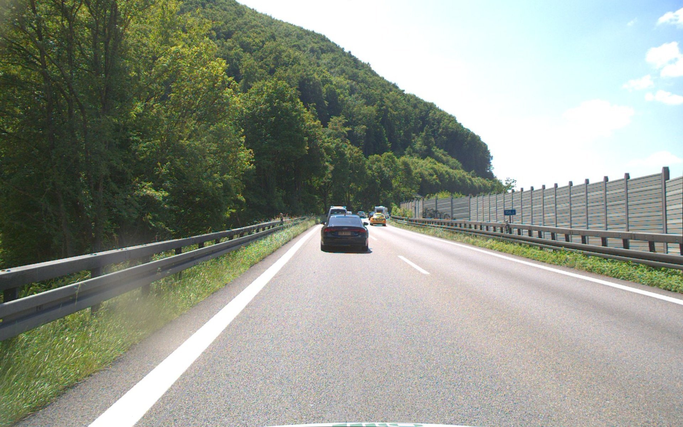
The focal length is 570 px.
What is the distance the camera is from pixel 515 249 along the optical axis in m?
23.1

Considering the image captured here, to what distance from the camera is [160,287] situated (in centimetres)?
1077

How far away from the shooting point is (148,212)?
2206cm

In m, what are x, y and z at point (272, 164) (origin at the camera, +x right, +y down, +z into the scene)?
(-9.38, -5.39, 72.05)

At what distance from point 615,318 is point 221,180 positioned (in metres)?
21.7

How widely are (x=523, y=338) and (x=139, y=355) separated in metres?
4.59

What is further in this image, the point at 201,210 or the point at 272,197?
the point at 272,197

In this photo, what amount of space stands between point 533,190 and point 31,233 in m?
28.6

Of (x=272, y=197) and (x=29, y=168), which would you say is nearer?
(x=29, y=168)

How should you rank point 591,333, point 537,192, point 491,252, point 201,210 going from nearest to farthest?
point 591,333 < point 491,252 < point 201,210 < point 537,192

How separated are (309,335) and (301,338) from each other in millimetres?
142

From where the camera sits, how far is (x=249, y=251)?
16.3m

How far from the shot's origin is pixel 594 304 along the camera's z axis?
1024cm

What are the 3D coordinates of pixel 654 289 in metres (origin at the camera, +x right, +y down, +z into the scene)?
(6.51, 1.61, 12.19)

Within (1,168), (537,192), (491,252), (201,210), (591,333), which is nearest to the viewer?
(591,333)

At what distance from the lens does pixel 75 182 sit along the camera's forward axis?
724 inches

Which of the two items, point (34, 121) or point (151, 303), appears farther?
point (34, 121)

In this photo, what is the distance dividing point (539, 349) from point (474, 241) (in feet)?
77.0

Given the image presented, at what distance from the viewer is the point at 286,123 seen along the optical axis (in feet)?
225

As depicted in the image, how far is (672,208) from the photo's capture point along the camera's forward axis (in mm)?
21286

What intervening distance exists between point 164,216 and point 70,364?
18.2 m

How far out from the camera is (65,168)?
57.2 feet

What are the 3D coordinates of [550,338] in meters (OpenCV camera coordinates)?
(2.55, 1.54, 7.20)
